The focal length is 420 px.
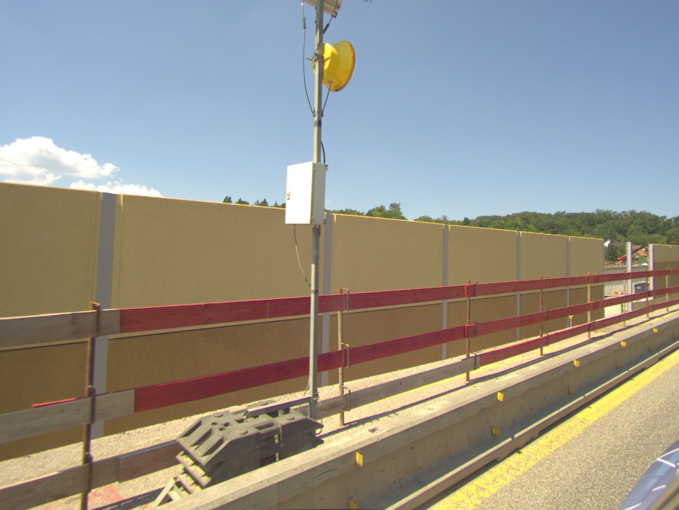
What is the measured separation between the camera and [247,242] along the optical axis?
9085 mm

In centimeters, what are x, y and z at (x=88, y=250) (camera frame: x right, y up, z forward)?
(-426, 7, 709)

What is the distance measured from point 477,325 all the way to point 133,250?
1150cm

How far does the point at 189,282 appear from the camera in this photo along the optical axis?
27.0 feet

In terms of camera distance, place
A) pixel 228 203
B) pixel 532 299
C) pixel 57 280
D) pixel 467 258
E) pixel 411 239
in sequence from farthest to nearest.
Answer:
pixel 532 299 → pixel 467 258 → pixel 411 239 → pixel 228 203 → pixel 57 280

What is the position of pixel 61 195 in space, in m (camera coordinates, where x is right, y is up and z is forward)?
(-4.57, 0.94, 6.84)

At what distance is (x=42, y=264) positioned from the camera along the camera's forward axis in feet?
21.9

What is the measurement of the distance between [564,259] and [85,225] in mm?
19480

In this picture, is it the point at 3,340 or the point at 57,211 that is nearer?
the point at 3,340

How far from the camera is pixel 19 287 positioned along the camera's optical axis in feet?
21.2

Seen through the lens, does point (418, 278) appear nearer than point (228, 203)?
No

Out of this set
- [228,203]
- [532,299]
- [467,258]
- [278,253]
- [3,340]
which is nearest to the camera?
[3,340]

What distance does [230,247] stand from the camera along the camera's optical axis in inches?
347

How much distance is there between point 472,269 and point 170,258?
10.4 meters

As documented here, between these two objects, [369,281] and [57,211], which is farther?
[369,281]

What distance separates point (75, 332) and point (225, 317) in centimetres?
268

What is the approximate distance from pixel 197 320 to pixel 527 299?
1382 centimetres

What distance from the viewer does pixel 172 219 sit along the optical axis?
8.04 m

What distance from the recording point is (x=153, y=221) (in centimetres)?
781

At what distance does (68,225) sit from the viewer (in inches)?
272

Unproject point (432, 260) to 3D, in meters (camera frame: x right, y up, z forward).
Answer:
(2.94, -0.17, 13.32)

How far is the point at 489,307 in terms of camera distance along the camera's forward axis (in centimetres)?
1543

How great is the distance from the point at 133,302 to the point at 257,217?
3025 mm
